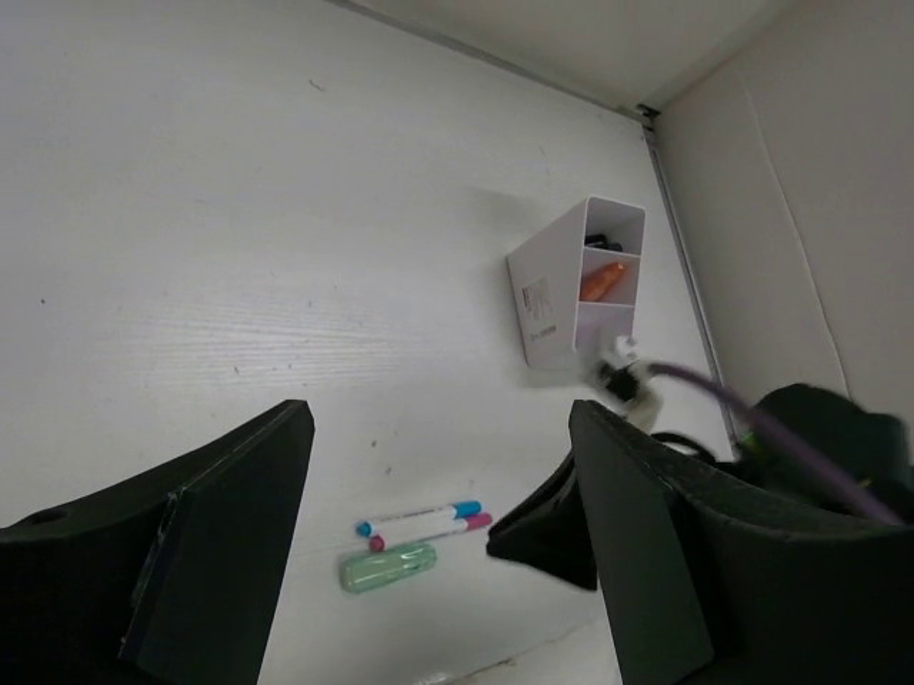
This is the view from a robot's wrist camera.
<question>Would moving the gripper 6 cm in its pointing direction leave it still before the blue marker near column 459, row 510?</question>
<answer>yes</answer>
